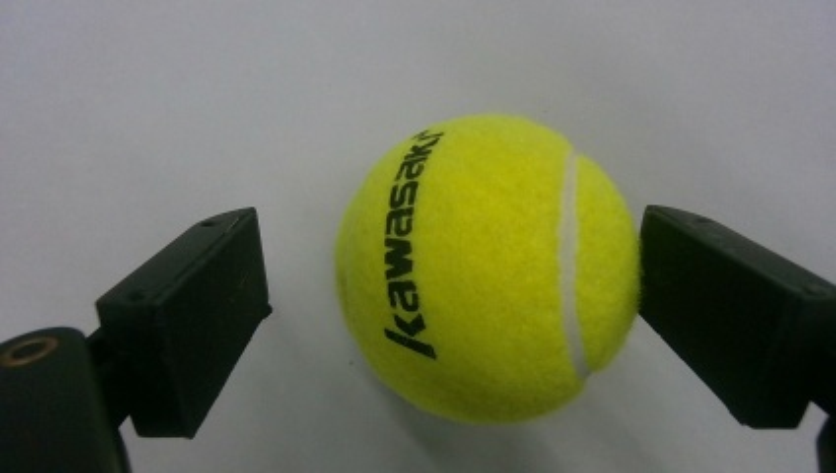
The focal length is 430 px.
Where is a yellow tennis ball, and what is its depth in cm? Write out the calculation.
Position in the image: (489, 241)
Edge pixels: (379, 376), (592, 163)
Size in pixels = sqrt((592 - 379)**2 + (376 - 163)**2) = 301 px
Physical size ~ 5.3 cm
Depth = focal length * physical size / size in pixels = 430 * 5.3 / 301 = 7.6 cm
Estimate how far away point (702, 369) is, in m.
0.076
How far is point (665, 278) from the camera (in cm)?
8.4
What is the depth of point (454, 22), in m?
0.152
